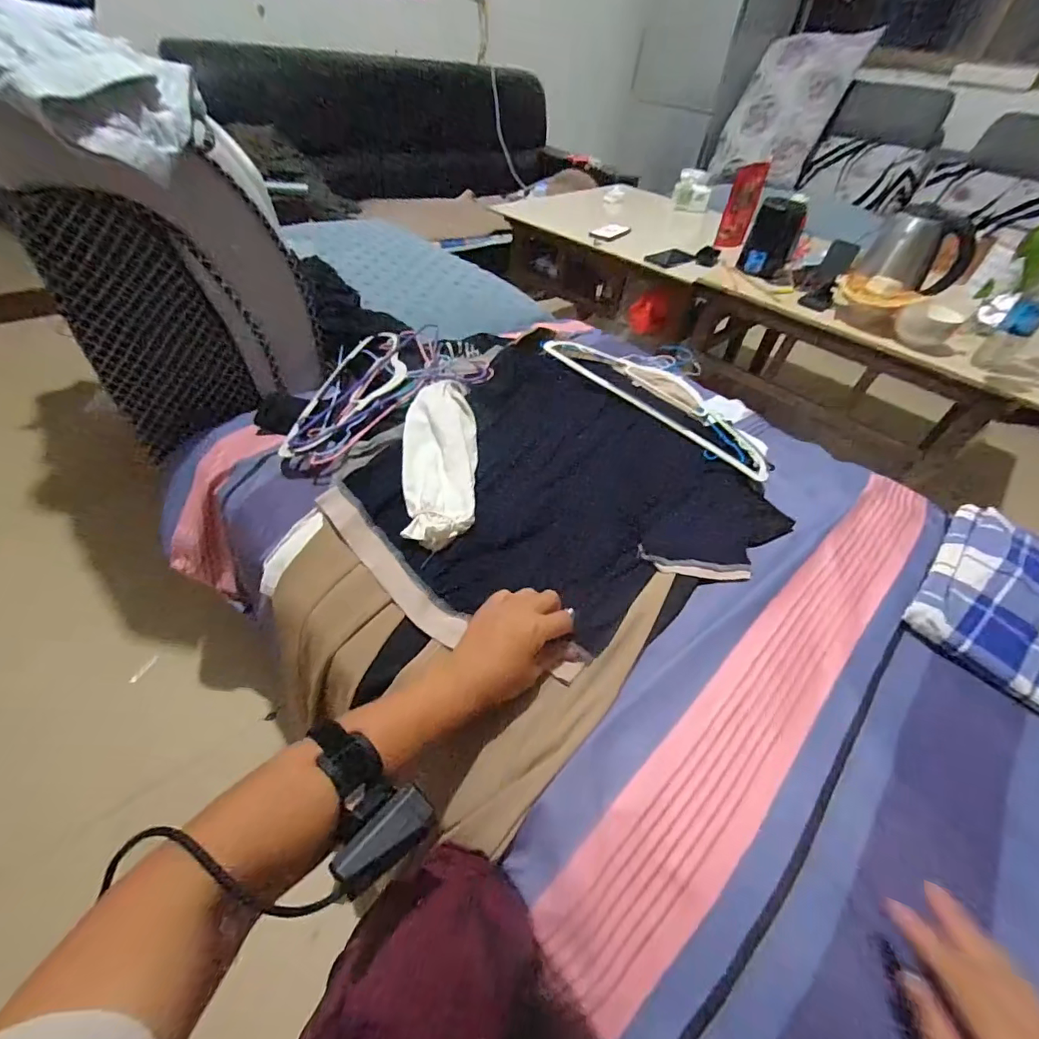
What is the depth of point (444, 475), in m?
0.638
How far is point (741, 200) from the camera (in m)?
1.491
